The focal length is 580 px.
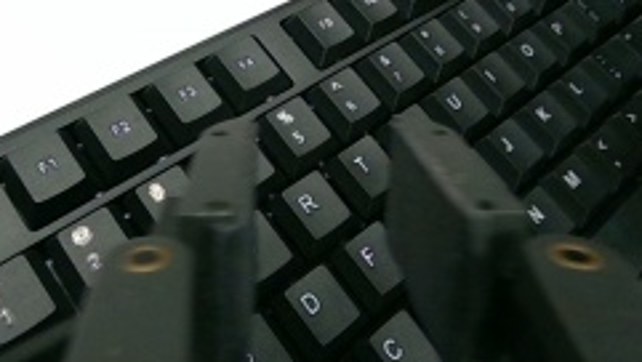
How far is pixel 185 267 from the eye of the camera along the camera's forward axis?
0.223 feet

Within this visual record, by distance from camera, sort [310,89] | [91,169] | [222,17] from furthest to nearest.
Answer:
1. [222,17]
2. [310,89]
3. [91,169]

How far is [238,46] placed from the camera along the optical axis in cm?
15.3

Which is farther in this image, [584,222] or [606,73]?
[606,73]

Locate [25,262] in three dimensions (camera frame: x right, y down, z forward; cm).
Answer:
(-6.1, 1.7, 11.6)

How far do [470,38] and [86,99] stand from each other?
4.57 inches

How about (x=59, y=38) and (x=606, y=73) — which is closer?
(x=59, y=38)

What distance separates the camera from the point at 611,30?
8.18 inches

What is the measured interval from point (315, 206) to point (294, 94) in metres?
0.033

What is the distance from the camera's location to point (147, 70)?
14.5 cm

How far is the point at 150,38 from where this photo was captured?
6.81 inches

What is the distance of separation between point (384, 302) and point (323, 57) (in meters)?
0.068

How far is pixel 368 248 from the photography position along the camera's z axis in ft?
0.464

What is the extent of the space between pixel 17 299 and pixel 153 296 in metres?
0.066

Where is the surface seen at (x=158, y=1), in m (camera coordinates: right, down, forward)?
(-0.053, -0.058, 0.180)

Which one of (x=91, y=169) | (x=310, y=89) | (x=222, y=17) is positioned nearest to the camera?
(x=91, y=169)

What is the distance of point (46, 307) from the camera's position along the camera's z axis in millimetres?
114

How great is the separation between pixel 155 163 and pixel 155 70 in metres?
0.026

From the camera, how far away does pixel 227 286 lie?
77mm

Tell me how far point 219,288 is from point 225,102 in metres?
0.082

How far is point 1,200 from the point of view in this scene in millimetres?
122

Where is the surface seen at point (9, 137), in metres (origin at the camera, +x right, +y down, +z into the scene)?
(-0.072, -0.010, 0.127)

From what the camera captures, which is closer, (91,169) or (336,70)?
(91,169)
